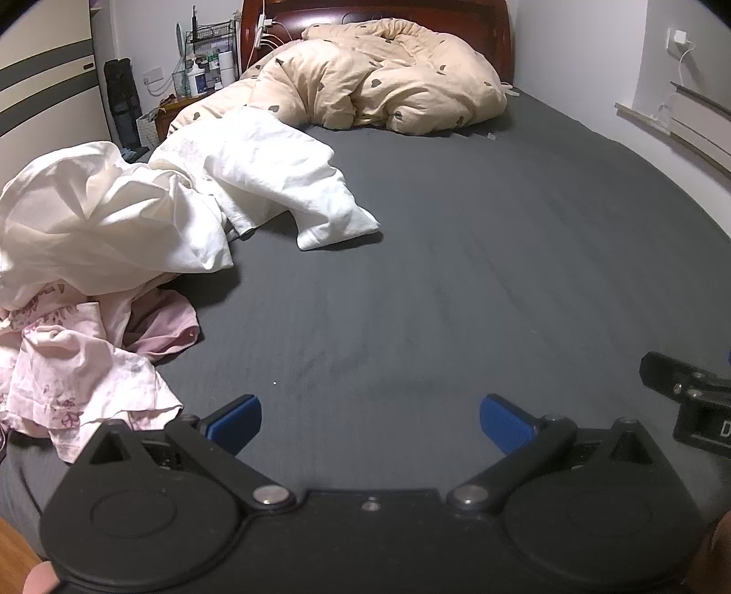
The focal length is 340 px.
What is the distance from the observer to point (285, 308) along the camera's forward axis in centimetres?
30.1

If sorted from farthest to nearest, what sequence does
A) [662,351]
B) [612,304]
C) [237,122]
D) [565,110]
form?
[565,110]
[237,122]
[612,304]
[662,351]

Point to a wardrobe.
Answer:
(41, 87)

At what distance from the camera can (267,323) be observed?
288 mm

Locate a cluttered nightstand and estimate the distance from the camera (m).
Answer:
(165, 120), 1.423 m

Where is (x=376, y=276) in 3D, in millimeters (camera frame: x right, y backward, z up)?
(3, -332, 39)

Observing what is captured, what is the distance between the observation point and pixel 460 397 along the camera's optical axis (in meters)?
0.238

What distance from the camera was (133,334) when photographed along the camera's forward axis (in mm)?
259

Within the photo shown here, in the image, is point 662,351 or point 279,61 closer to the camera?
point 662,351

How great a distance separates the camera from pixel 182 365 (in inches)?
9.99

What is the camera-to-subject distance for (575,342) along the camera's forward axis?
0.894 ft

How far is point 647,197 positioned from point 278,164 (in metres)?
0.741

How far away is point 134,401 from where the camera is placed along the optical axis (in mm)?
210

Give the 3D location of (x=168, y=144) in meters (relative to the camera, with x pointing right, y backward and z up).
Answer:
(-0.278, -0.359, 0.234)

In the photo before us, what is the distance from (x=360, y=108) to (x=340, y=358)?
26.05 inches

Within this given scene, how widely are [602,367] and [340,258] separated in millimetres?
280

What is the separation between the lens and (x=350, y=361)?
0.261 metres

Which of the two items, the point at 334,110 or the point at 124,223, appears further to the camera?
the point at 334,110

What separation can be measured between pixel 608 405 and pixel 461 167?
462 millimetres

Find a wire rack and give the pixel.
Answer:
[210,41]
